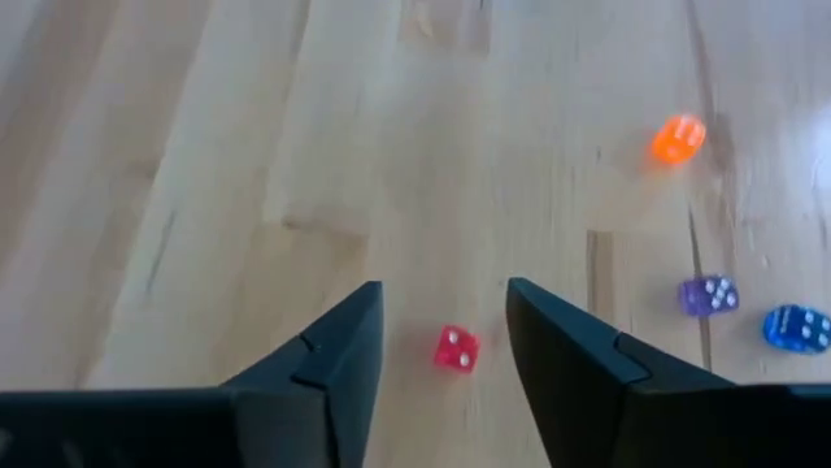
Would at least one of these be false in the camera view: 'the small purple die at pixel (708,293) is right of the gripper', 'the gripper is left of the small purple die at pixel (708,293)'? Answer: no
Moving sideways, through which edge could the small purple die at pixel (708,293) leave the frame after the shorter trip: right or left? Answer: right
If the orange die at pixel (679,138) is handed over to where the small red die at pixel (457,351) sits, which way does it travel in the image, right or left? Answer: left
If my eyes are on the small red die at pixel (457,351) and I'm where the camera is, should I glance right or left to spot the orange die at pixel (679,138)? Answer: right
